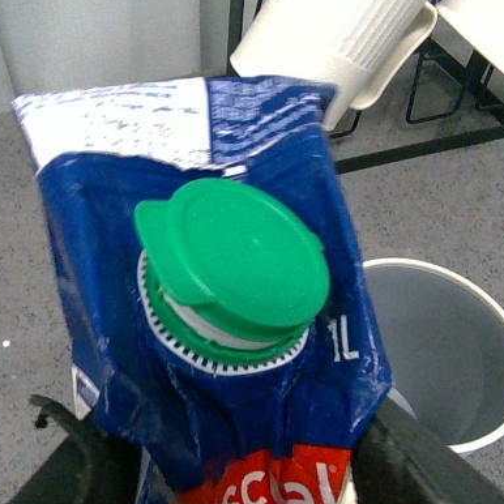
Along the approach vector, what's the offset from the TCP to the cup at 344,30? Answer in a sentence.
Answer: To be level with the cup at 344,30, the gripper must still advance 23.9 centimetres.
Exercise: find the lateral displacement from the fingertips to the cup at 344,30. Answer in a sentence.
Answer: The side-to-side move that centers the gripper on the cup at 344,30 is 7.6 centimetres to the right.
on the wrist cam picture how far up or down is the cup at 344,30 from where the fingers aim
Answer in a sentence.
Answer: In the gripper's frame, the cup at 344,30 sits relative to its pointing line, up or down, at 5.0 centimetres up.
